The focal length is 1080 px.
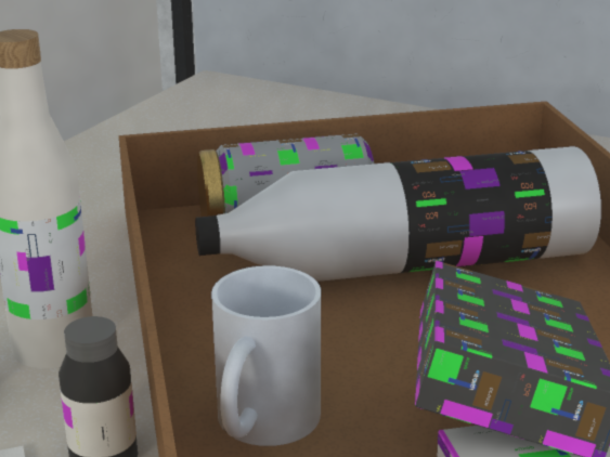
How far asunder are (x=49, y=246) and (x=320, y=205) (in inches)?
8.15

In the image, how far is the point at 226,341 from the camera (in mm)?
651

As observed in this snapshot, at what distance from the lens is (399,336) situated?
2.586 ft

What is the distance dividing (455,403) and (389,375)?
7.40 inches

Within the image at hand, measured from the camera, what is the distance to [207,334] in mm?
791

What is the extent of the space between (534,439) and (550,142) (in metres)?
0.51

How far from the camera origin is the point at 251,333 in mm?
638

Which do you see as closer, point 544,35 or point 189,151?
point 189,151

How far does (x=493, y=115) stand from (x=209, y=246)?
1.096ft

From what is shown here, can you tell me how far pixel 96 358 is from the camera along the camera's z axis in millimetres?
620

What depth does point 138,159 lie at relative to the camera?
961 mm

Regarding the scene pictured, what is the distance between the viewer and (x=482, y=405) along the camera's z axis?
555 millimetres

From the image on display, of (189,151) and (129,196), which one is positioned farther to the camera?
(189,151)

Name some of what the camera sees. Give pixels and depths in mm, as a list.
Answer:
- box (516, 363): 550 mm
- bottle (415, 214): 822 mm

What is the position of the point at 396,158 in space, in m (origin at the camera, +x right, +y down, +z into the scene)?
(0.085, -0.065, 1.013)

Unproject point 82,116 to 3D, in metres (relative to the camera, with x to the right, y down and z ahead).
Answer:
(-0.267, -0.135, 1.295)

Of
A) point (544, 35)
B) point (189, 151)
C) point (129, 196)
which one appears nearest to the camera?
point (129, 196)

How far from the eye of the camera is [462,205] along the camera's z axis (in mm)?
829
